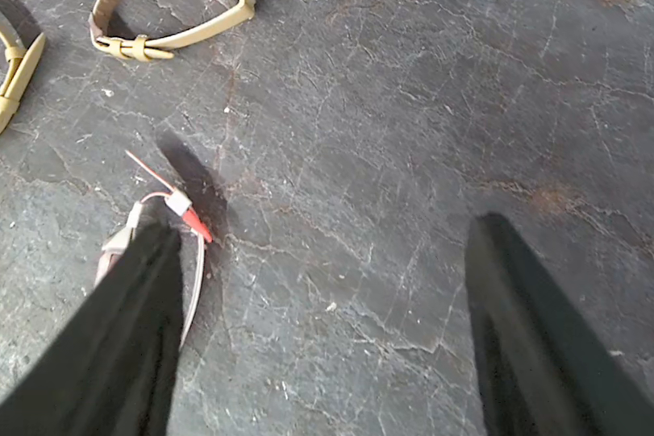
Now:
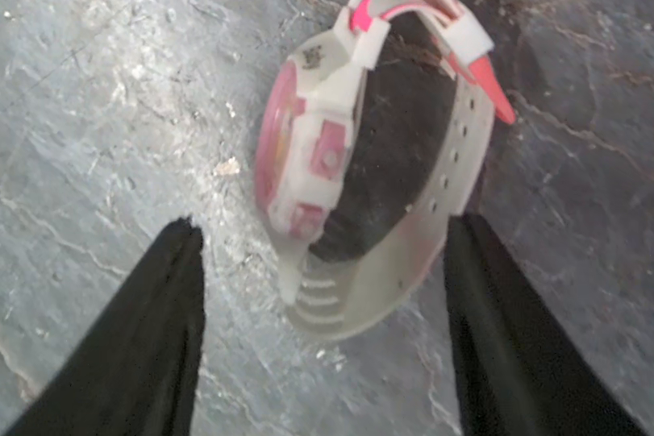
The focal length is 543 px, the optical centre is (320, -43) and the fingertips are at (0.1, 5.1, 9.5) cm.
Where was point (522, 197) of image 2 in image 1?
[244, 293]
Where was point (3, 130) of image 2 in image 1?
out of view
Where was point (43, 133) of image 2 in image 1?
out of view
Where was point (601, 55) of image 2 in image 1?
[266, 202]
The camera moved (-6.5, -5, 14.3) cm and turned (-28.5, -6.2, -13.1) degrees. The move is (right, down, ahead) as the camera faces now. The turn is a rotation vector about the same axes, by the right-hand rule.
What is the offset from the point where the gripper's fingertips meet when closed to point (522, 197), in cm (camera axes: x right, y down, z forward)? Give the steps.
In image 1: (244, 293)
Lens distortion: small
With the camera's turn undone = (244, 293) rotated by (28.5, 6.2, 13.1) degrees = (276, -27)
Parallax in x = 276 − 522 = -246 px
Pixels from centre = 276 − 320 = -44 px
Depth = (focal length × move right − pixels from centre × move ahead) / parallax = (543 × (-6.5) − (-44) × 14.3) / (-246) = (-3529.5 − (-629.2)) / (-246) = -2900.3 / (-246) = 11.8 cm
Right of the camera ≈ 4.4 cm
Down from the camera ≈ 4.9 cm
Offset = (right, down, depth) − fingertips = (4.4, 4.9, 11.8) − (0.1, 5.1, 9.5) = (4.3, -0.2, 2.3) cm
Between the fingers? no
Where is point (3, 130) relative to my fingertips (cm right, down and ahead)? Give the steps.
In image 1: out of view, so can't triangulate
Depth ≈ 12.7 cm
Right of the camera ≈ -7.4 cm
Down from the camera ≈ 3.8 cm
Offset = (right, down, depth) − fingertips = (-7.4, 3.8, 12.7) − (0.1, 5.1, 9.5) = (-7.5, -1.3, 3.2) cm
Between the fingers? no
